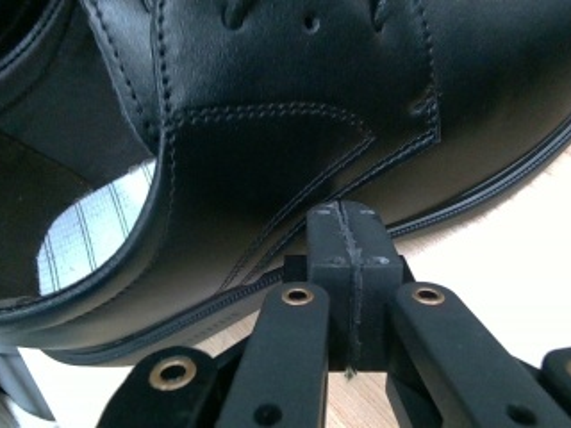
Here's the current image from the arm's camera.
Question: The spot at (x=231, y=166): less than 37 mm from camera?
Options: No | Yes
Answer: No

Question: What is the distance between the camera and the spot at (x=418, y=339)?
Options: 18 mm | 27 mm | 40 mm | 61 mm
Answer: 61 mm

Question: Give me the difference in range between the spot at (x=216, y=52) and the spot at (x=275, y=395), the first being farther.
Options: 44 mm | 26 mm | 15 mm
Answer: 26 mm

